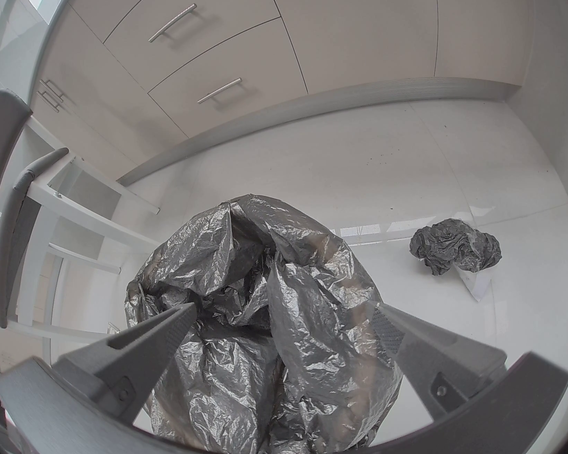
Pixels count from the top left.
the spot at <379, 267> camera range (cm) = 32
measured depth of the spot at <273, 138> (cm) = 58
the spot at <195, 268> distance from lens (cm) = 15
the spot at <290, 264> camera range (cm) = 11
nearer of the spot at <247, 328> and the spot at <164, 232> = spot at <247, 328>
